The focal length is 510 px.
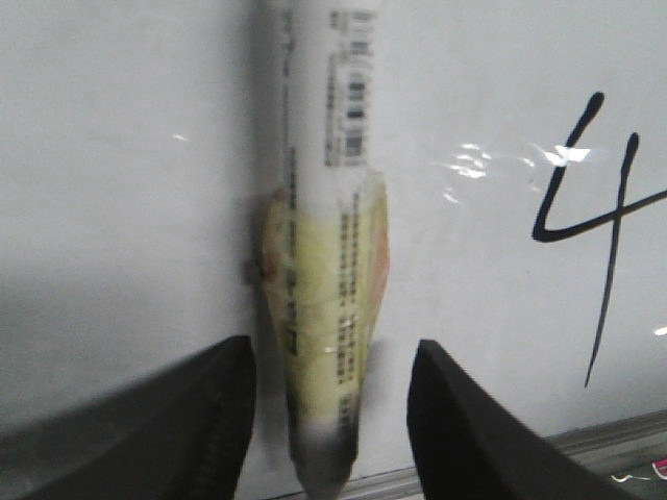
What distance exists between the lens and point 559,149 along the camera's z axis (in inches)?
5.54

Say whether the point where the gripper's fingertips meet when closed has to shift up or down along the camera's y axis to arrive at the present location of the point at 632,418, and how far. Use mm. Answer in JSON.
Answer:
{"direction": "down", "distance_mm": 36}

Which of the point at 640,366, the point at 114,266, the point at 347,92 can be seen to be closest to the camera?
the point at 347,92

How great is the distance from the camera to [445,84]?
123mm

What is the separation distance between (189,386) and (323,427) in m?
0.03

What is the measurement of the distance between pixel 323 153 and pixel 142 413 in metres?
0.08

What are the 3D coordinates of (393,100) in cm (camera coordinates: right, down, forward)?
(1.4, -3.0, 11.9)

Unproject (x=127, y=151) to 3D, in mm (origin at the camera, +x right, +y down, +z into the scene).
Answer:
(-41, -16, 103)

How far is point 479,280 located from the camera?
146 mm

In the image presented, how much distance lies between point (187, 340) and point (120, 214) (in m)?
0.03

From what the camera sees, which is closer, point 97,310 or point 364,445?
point 97,310

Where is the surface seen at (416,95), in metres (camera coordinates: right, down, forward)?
(0.019, -0.032, 0.121)

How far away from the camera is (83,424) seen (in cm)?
11.9

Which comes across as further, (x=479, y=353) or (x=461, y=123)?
(x=479, y=353)

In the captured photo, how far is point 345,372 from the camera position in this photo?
10.6cm

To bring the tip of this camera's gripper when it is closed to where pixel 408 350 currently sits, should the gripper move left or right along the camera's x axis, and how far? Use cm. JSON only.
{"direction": "right", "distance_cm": 2.1}

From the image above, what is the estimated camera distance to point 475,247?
142 millimetres

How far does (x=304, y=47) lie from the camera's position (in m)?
0.09

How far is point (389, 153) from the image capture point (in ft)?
0.41

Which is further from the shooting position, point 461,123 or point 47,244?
point 461,123

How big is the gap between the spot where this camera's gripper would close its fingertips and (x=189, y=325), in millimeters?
35

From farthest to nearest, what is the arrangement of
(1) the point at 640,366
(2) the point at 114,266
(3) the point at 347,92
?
(1) the point at 640,366
(2) the point at 114,266
(3) the point at 347,92

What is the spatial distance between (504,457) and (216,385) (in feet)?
0.15

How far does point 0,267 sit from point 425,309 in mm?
101

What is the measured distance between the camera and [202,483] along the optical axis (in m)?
0.07

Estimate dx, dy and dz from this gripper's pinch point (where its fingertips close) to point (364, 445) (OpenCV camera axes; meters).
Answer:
(0.009, 0.030, 0.035)

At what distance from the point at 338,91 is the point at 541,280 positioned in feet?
0.32
